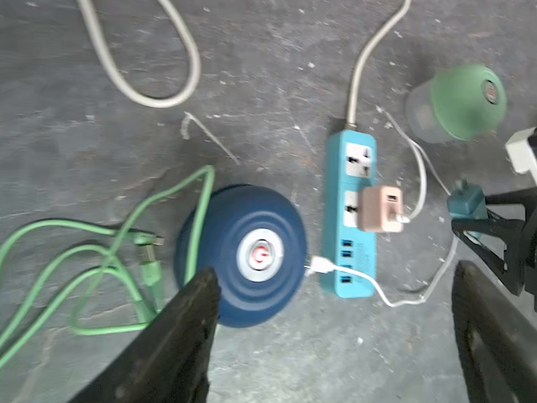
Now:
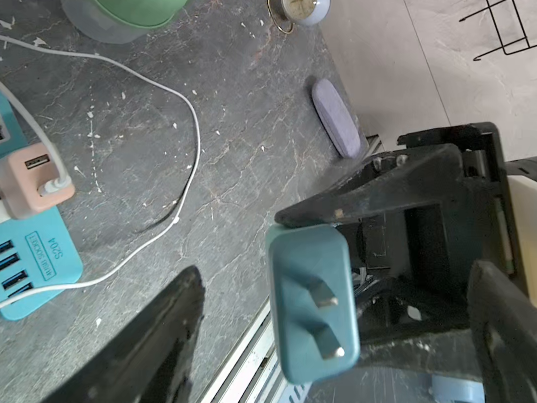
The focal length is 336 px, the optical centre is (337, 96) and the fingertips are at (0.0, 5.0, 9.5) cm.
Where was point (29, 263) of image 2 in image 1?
[354, 263]
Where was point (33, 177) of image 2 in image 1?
[387, 206]
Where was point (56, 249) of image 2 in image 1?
[367, 264]
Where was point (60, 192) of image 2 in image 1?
[398, 224]
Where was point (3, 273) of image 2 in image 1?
[343, 259]
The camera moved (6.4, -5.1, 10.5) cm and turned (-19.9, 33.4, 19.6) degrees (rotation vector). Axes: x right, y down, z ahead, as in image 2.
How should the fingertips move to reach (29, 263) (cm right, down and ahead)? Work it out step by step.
In image 1: (354, 263)
Lens distortion: small
Without the rotation = (354, 263) rotated by (19.9, -33.4, -19.6) degrees = (191, 163)
Parallax in x = 191 − 29 = 162 px
Pixels from centre = 191 − 337 = -146 px
Depth = (focal length × move right − pixels from centre × move ahead) / parallax = (336 × 6.4 − (-146) × 10.5) / 162 = (2150.4 − (-1533)) / 162 = 3683.4 / 162 = 22.7 cm
Right of the camera ≈ -20.9 cm
Down from the camera ≈ 10.7 cm
Offset = (right, down, depth) − fingertips = (-20.9, 10.7, 22.7) − (0.0, 5.0, 9.5) = (-20.9, 5.7, 13.2) cm
Between the fingers? no
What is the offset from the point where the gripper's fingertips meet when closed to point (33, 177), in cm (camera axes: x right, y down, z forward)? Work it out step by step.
In image 1: (387, 206)
Lens distortion: small
Without the rotation = (387, 206) rotated by (19.9, -33.4, -19.6) degrees = (201, 99)
Parallax in x = 201 − 33 = 168 px
Pixels from centre = 201 − 337 = -136 px
Depth = (focal length × move right − pixels from centre × move ahead) / parallax = (336 × 6.4 − (-136) × 10.5) / 168 = (2150.4 − (-1428)) / 168 = 3578.4 / 168 = 21.3 cm
Right of the camera ≈ -19.3 cm
Down from the camera ≈ 4.8 cm
Offset = (right, down, depth) − fingertips = (-19.3, 4.8, 21.3) − (0.0, 5.0, 9.5) = (-19.3, -0.2, 11.8) cm
Between the fingers? no
